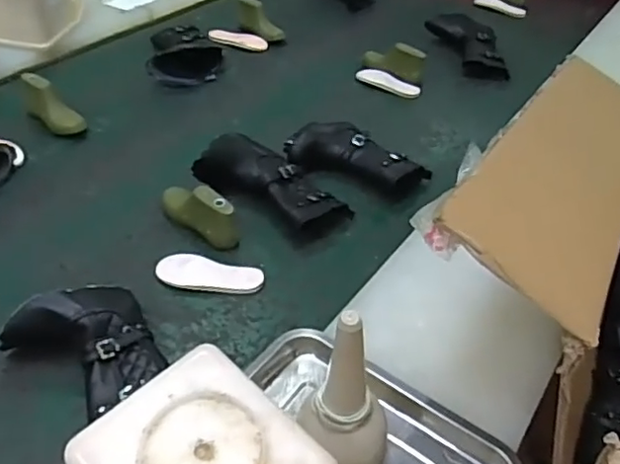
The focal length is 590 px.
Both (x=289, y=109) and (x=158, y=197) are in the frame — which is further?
(x=289, y=109)

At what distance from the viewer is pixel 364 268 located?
83.5 cm

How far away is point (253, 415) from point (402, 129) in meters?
0.791

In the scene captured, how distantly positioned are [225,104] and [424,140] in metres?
0.397

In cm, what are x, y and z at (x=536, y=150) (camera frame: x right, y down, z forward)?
(27.3, -9.8, 69.9)

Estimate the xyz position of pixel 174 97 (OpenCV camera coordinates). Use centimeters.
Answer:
(-26.6, -26.6, 116.2)

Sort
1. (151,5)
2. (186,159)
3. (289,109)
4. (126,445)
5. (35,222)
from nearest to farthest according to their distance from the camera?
(126,445)
(35,222)
(186,159)
(289,109)
(151,5)

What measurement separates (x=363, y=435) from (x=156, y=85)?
0.874 m

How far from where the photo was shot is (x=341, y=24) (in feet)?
4.953

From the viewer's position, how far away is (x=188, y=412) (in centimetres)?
43.3

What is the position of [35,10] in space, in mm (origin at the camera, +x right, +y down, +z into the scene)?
(-538, -435, 1158)

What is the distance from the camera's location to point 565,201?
652mm

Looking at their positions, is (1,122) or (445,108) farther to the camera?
(445,108)

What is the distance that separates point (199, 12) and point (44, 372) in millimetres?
1051

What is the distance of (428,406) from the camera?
0.623 meters

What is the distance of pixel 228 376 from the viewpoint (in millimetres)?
455

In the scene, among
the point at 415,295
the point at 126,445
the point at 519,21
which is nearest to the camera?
the point at 126,445

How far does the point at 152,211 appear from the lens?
911mm

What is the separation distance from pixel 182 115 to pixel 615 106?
2.427 feet

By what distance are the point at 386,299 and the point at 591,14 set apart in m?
1.263

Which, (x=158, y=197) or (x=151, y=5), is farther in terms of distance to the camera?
(x=151, y=5)

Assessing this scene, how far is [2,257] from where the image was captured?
2.738 feet

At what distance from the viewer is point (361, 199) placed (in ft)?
3.098
